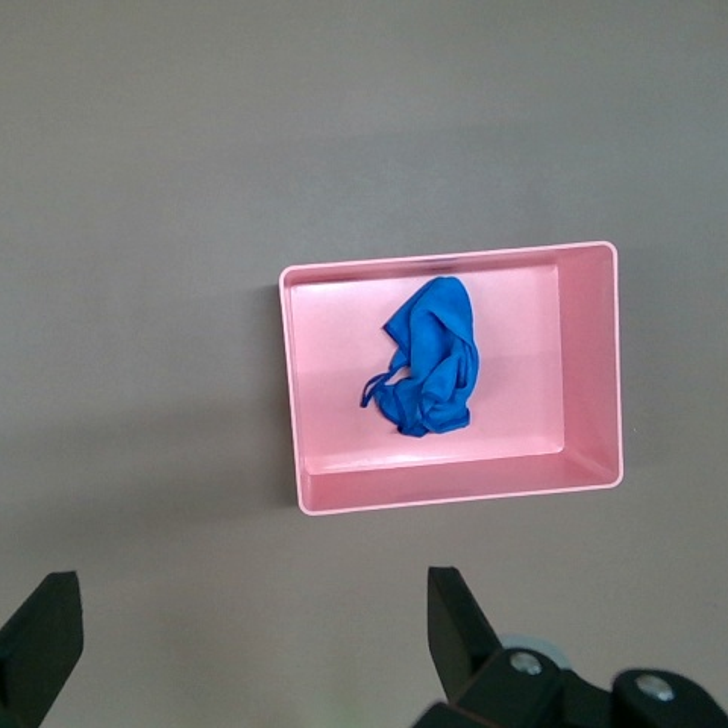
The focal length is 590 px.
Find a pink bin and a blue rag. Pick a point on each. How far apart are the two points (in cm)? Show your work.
Pink bin: pixel (543, 431), depth ≈ 66.5 cm
Blue rag: pixel (429, 329), depth ≈ 61.7 cm
Gap across the image ≈ 18.1 cm
Depth gap = 66.5 - 61.7 = 4.8 cm
Distance = sqrt(gap across the image^2 + depth gap^2) = sqrt(18.1^2 + 4.8^2) = 18.7 cm
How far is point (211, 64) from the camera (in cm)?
61.4
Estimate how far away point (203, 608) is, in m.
0.684
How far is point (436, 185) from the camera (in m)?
0.632
